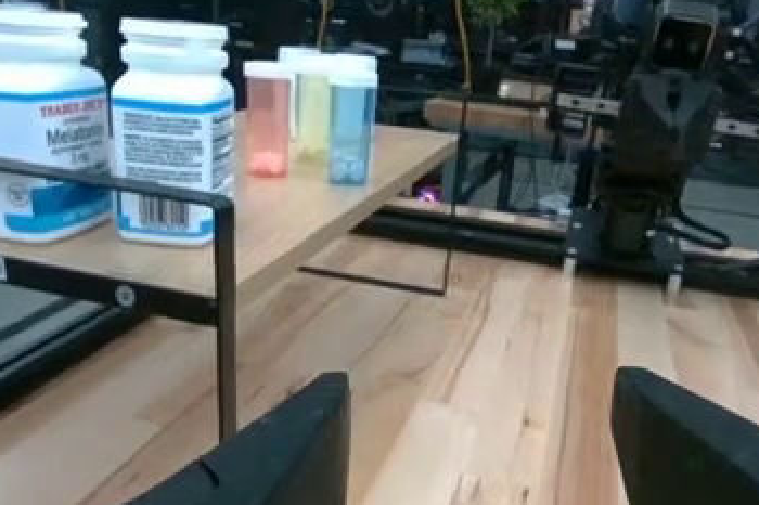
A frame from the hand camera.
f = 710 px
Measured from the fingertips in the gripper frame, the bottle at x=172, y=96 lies 10 cm to the left, 3 cm up and 17 cm forward.
